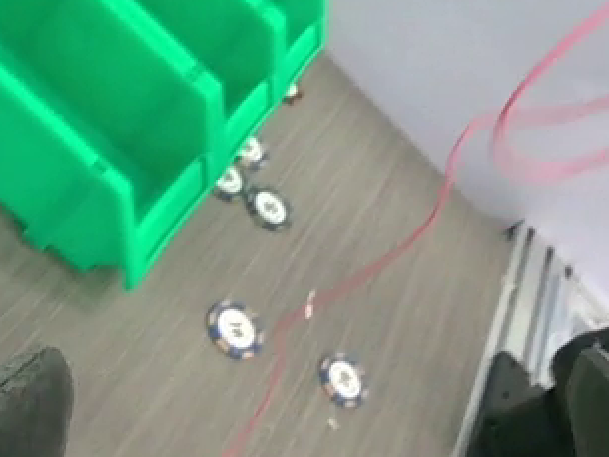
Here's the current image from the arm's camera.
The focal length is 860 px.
Question: How far is the point at 416,196 from where the picture was taken in mm?
Answer: about 788mm

Question: Check: the point at 228,366 nearer than 300mm to camera? Write 1 for yes and 0 for no.
Answer: 0

Question: Find the distance between the point at 316,292 and the camera. I need it in mm.
Answer: about 625mm

Question: I want to know how far the point at 168,88 is from the point at 198,306. I need it in mm.
Answer: about 135mm

